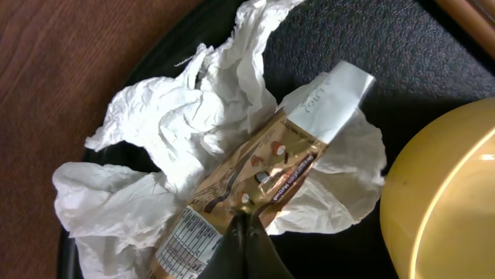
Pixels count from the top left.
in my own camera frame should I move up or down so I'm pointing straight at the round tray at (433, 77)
up
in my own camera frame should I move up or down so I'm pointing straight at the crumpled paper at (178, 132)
up
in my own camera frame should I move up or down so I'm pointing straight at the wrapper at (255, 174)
up
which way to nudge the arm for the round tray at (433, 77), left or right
right
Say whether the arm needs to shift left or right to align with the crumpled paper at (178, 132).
left
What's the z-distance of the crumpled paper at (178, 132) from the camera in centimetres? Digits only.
9.7
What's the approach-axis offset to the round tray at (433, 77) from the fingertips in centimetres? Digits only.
4.6
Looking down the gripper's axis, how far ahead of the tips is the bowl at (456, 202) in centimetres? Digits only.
2.9
